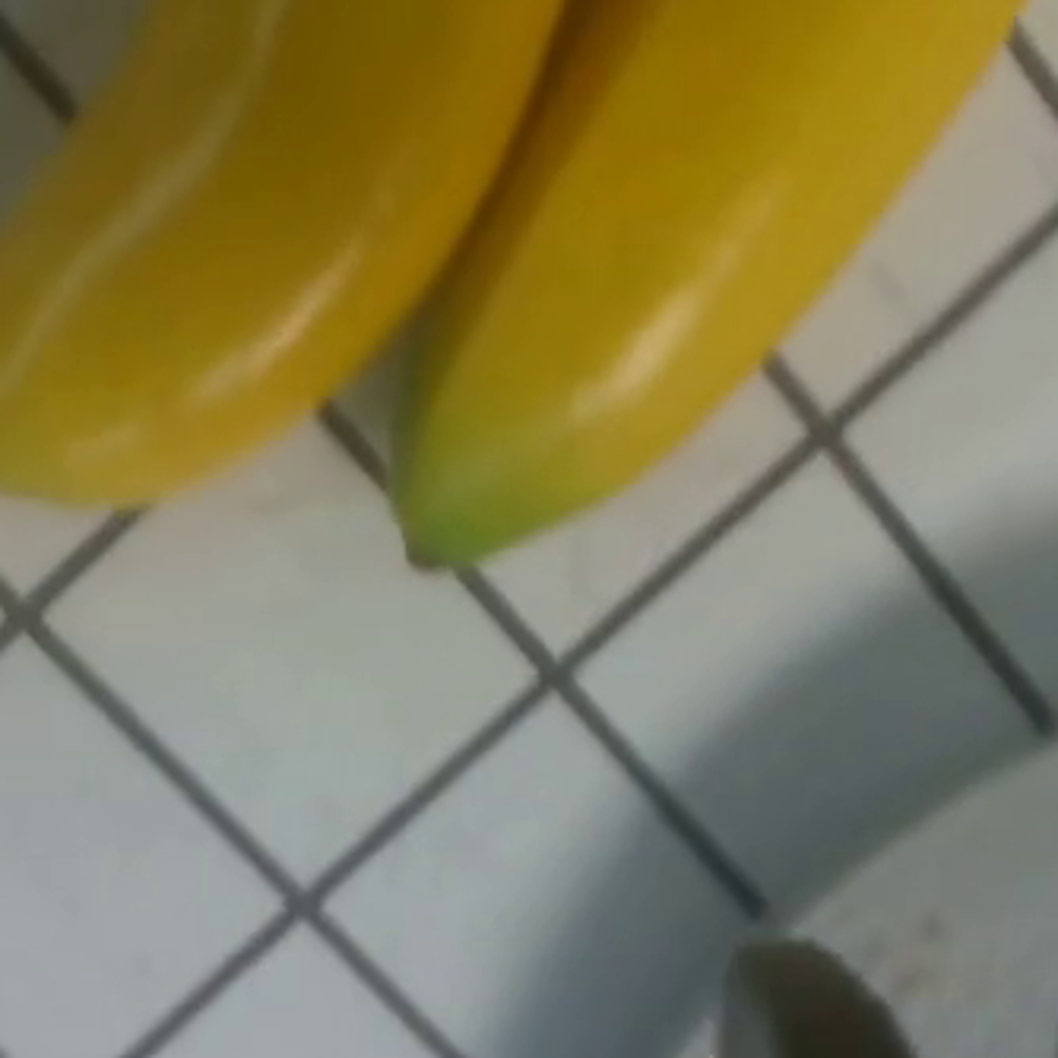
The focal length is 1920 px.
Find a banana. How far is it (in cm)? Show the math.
Pixel: (277, 175)
Edges: (76, 134), (312, 407)
Apparent span = √((312 - 76)² + (407 - 134)²) = 361 px
Real span ≈ 3.4 cm
Depth = focal length · real span / apparent span = 1920 · 3.4 / 361 = 18.1 cm
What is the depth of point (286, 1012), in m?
0.236
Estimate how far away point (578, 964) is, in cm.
24.0
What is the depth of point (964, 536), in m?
0.232
